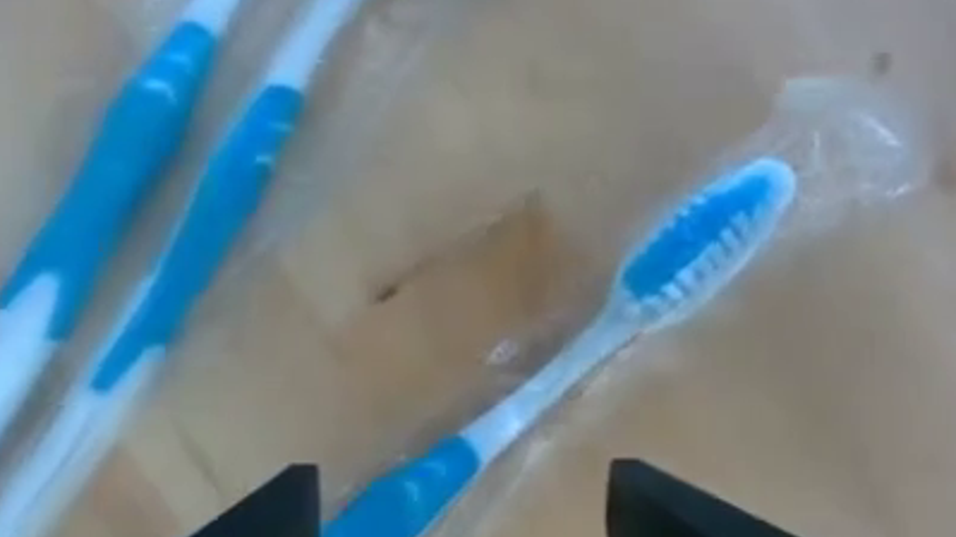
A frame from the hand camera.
To carry something from the blue-and-white toothbrush at (77, 439) over to the handle at (401, 504), which direction in the camera image does the arm travel, right or left?
a) right
b) left
=> a
After a quarter turn clockwise of the image, which of the plastic-wrapped toothbrush at (837, 137) or the blue-and-white toothbrush at (77, 439) lies closer to the right edge?
a) the blue-and-white toothbrush
b) the plastic-wrapped toothbrush
=> b
Suppose a camera move to centre the plastic-wrapped toothbrush at (837, 137) is too small. Which side of centre will the plastic-wrapped toothbrush at (837, 137) still be on, right or left?
a) left
b) right
=> b
If columns are counted from the image's left edge, is the handle at (401, 504)'s column number minus the blue-and-white toothbrush at (77, 439)'s negative or positive?
a) positive
b) negative
=> a
